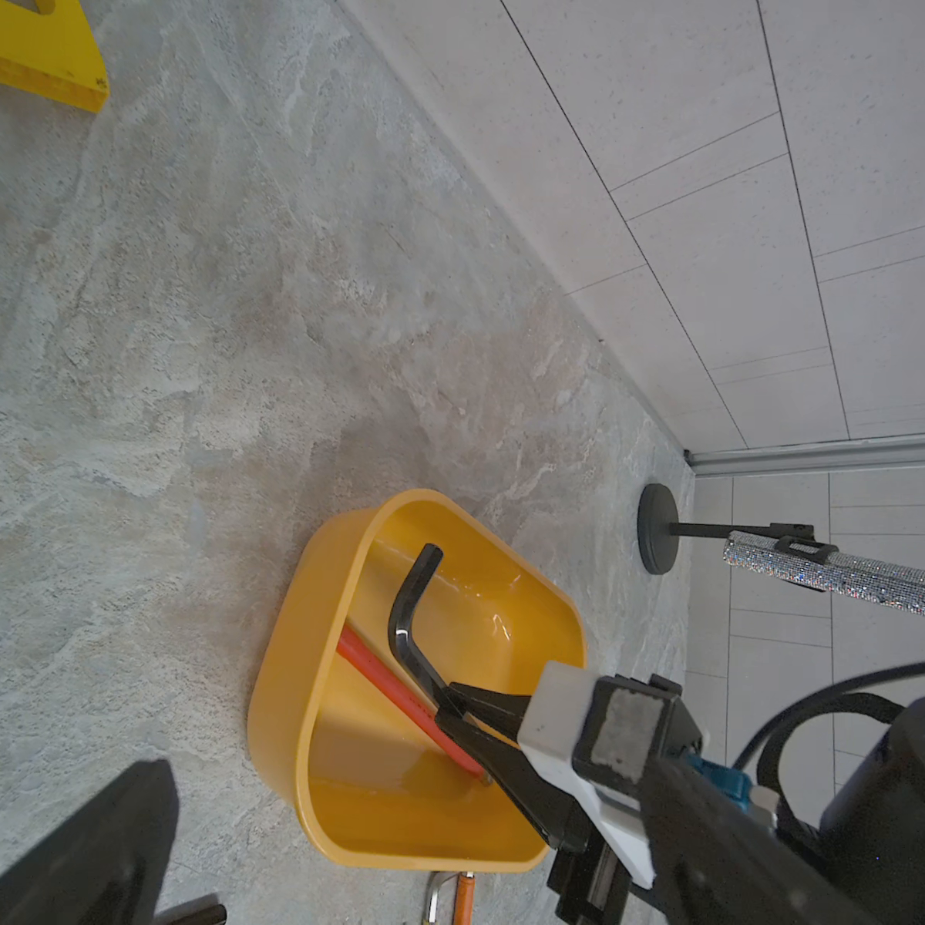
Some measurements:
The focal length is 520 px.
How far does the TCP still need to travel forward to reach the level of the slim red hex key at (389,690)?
16.1cm along the approach axis.
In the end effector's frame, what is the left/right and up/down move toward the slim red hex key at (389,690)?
Go 1.3cm left and 15.3cm down.
